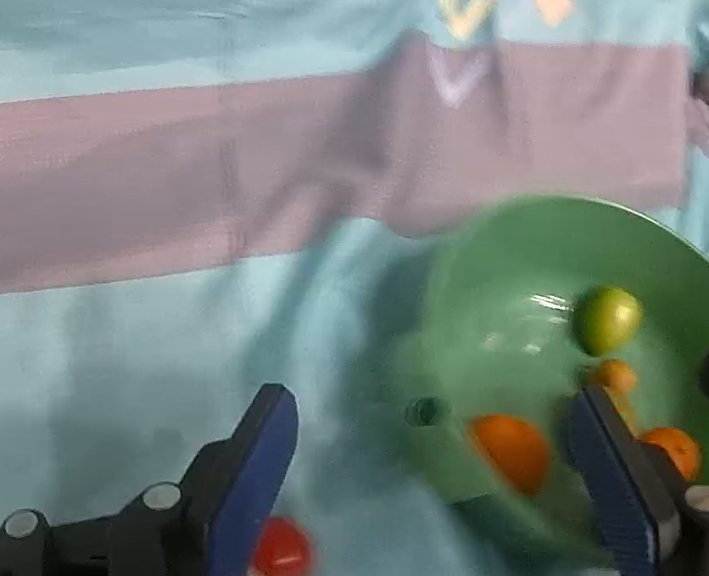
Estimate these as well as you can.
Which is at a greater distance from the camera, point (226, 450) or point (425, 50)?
point (425, 50)
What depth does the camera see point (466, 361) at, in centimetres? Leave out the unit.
28.0
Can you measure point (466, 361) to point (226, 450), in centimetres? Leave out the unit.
20.5
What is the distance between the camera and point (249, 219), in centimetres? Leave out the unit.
29.2
